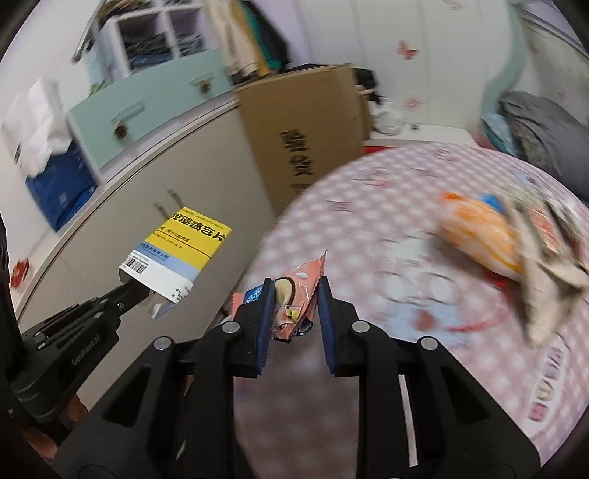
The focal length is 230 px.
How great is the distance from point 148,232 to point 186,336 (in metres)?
0.45

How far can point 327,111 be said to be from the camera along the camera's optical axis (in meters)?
0.75

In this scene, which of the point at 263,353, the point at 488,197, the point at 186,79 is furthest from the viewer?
the point at 186,79

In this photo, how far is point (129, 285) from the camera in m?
0.13

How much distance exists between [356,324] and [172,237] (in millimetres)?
142

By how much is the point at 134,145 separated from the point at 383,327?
33.18 inches

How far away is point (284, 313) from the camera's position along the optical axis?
0.356ft

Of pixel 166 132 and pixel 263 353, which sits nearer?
pixel 263 353

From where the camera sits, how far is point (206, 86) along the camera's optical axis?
767 millimetres

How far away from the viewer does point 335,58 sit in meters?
1.11

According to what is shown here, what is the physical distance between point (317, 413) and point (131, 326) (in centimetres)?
71.8

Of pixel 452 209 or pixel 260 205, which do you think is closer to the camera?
pixel 452 209

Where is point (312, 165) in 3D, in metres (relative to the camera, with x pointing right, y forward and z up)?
(0.069, 0.945, 0.261)

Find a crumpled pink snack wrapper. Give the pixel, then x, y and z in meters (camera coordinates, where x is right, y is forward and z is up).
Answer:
(295, 306), at (-0.001, 0.110, -0.040)

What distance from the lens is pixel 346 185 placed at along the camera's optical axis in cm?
29.9

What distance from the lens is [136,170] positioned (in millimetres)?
538

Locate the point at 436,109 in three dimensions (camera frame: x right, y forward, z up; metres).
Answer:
(0.880, 1.091, 0.732)

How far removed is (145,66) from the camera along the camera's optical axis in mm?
531
